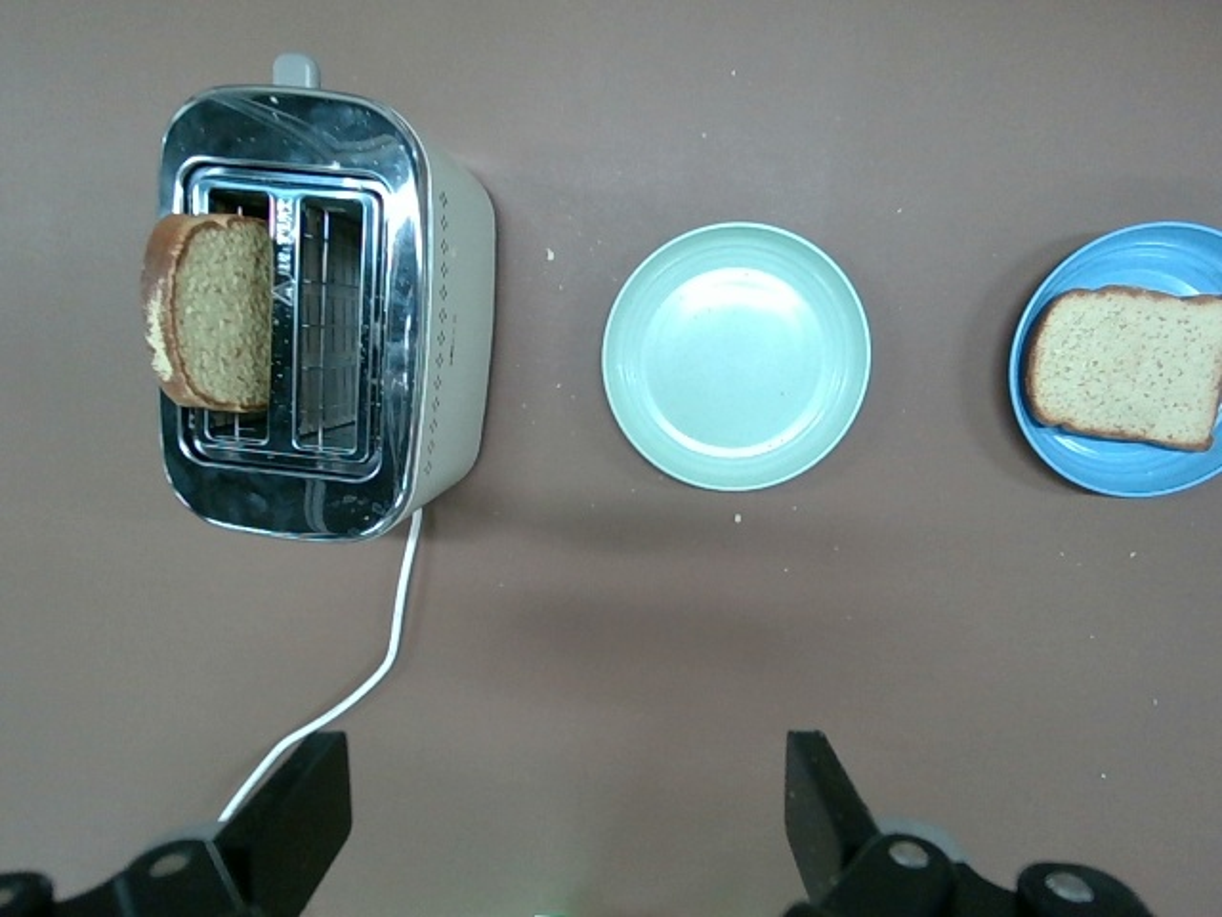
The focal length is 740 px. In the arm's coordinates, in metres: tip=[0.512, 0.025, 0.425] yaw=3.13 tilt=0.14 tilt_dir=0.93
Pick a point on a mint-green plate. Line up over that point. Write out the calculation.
Mint-green plate: pixel (736, 342)
Spot straight below the gripper: (647, 441)
Offset right in the picture ≈ 0.068 m
Offset up in the picture ≈ 0.074 m
Picture right, in the arm's axes = (cos(yaw), sin(yaw)) = (cos(3.13), sin(3.13)) = (-1.000, 0.012)
Picture up, in the arm's axes = (-sin(yaw), cos(yaw)) = (-0.012, -1.000)
Move = offset right · picture right + offset up · picture up = 0.068 · (-1.000, 0.012) + 0.074 · (-0.012, -1.000) = (-0.069, -0.073) m
Target = tip + move = (0.512, 0.025) + (-0.069, -0.073) = (0.443, -0.048) m
Length of the move = √((-0.069)² + (-0.073)²) = 0.100 m
Lined up to begin with (within 0.02 m)? 0.100 ≥ 0.02, so no
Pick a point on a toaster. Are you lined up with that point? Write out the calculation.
Toaster: pixel (379, 224)
Spot straight below the gripper: (647, 441)
Offset right in the picture ≈ -0.136 m
Offset up in the picture ≈ 0.145 m
Picture right, in the arm's axes = (cos(yaw), sin(yaw)) = (cos(3.13), sin(3.13)) = (-1.000, 0.012)
Picture up, in the arm's axes = (-sin(yaw), cos(yaw)) = (-0.012, -1.000)
Move = offset right · picture right + offset up · picture up = -0.136 · (-1.000, 0.012) + 0.145 · (-0.012, -1.000) = (0.134, -0.147) m
Target = tip + move = (0.512, 0.025) + (0.134, -0.147) = (0.646, -0.122) m
Length of the move = √(0.134² + (-0.147)²) = 0.199 m
Lined up (within 0.02 m)? 0.199 ≥ 0.02, so no
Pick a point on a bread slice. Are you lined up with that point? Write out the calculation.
Bread slice: pixel (205, 285)
Spot straight below the gripper: (647, 441)
Offset right in the picture ≈ -0.219 m
Offset up in the picture ≈ 0.113 m
Picture right, in the arm's axes = (cos(yaw), sin(yaw)) = (cos(3.13), sin(3.13)) = (-1.000, 0.012)
Picture up, in the arm's axes = (-sin(yaw), cos(yaw)) = (-0.012, -1.000)
Move = offset right · picture right + offset up · picture up = -0.219 · (-1.000, 0.012) + 0.113 · (-0.012, -1.000) = (0.218, -0.116) m
Target = tip + move = (0.512, 0.025) + (0.218, -0.116) = (0.730, -0.091) m
Length of the move = √(0.218² + (-0.116)²) = 0.247 m
Lined up (within 0.02 m)? 0.247 ≥ 0.02, so no
